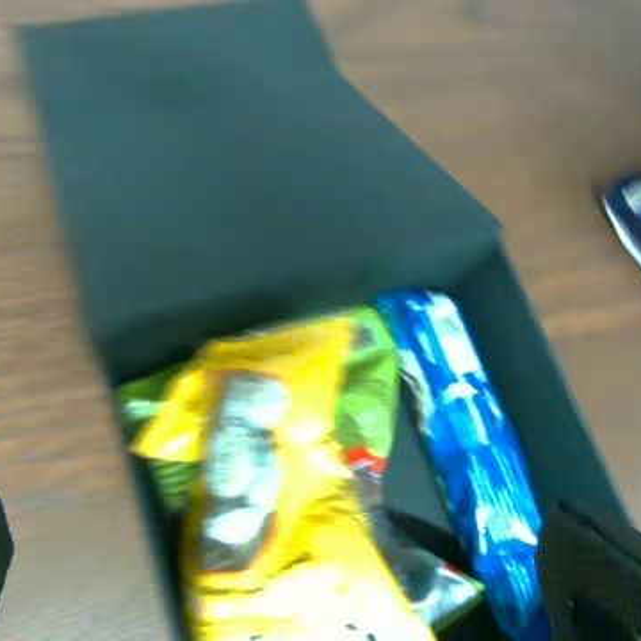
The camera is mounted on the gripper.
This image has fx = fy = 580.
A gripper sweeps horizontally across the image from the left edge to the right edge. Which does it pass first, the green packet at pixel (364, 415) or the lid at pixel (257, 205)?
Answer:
The lid
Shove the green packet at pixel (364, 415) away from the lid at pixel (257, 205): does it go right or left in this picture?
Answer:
Right
